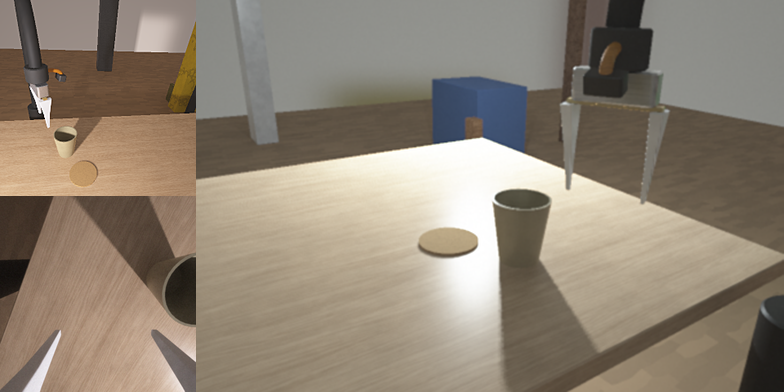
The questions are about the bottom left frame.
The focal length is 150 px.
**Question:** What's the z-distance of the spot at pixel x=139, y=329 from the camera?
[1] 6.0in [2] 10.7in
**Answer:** 2

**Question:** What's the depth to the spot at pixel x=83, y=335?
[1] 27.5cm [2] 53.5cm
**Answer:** 1

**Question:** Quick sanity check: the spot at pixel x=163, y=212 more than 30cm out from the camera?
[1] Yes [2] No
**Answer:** 2

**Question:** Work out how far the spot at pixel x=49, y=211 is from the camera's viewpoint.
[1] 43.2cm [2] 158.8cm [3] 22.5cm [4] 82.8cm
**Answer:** 3

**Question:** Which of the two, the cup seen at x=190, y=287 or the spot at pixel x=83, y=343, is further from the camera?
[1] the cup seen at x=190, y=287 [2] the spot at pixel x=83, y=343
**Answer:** 2

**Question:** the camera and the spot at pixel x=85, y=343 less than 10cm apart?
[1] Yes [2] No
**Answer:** 2

